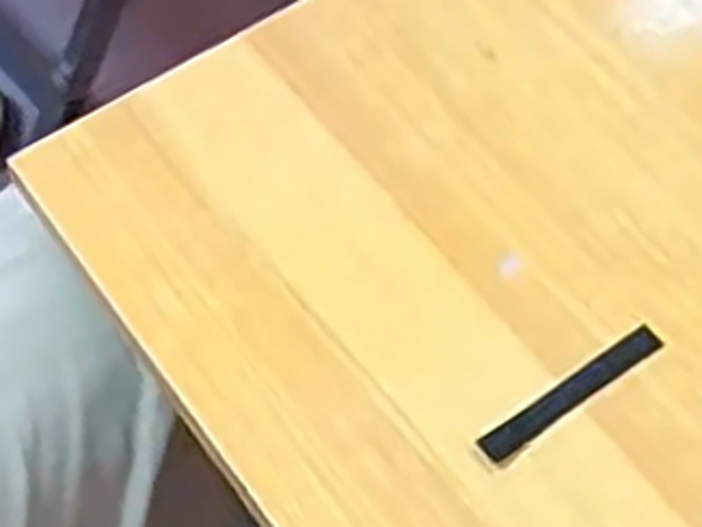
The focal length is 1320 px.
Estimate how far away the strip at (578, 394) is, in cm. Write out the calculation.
Opposite edges: (484, 457), (658, 335)
Physical span ≈ 6.5 cm
Span in pixels = sqrt((658 - 484)^2 + (457 - 335)^2) = 213 px
Depth = focal length * physical span / span in pixels = 1320 * 6.5 / 213 = 40.3 cm
